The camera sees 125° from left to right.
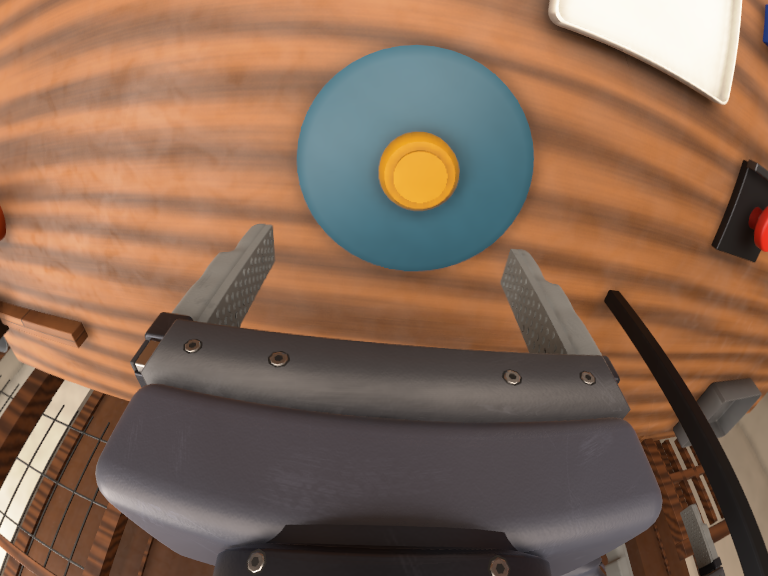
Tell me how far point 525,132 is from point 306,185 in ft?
0.548

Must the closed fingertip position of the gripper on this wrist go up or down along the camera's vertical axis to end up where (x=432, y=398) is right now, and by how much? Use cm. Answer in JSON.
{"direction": "down", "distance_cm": 3.8}

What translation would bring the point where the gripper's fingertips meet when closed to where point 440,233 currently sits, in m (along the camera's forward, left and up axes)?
(0.108, -0.041, 0.027)

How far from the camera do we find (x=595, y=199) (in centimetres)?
26.8

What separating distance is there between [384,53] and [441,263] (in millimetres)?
169

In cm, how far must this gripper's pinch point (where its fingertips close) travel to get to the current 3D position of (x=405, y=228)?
11.2

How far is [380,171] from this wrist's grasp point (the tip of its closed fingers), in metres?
0.093

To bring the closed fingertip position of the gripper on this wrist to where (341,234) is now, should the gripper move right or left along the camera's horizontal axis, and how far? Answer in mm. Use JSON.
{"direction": "left", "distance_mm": 37}

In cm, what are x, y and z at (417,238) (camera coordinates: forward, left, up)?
(27.4, -2.6, 3.9)

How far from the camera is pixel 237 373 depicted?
0.217 feet

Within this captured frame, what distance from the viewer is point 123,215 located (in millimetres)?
283

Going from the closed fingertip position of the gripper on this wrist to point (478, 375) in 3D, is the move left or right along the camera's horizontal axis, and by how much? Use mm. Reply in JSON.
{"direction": "right", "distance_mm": 17}

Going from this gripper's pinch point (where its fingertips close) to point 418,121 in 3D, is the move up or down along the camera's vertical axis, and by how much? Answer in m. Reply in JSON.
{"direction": "up", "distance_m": 0.098}

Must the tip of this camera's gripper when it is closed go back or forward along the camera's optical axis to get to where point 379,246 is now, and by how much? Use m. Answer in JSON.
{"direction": "forward", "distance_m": 0.116}

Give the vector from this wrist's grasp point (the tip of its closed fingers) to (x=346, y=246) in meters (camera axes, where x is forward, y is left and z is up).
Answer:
(0.120, 0.034, 0.018)

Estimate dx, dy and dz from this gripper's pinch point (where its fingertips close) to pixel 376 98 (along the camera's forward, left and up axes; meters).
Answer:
(0.052, 0.008, 0.112)

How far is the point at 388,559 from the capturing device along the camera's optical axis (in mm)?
33

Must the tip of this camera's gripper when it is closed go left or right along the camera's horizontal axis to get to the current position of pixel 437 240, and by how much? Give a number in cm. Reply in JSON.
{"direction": "right", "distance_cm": 3.9}

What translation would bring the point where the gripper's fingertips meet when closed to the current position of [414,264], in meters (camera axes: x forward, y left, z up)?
(0.125, -0.022, 0.003)
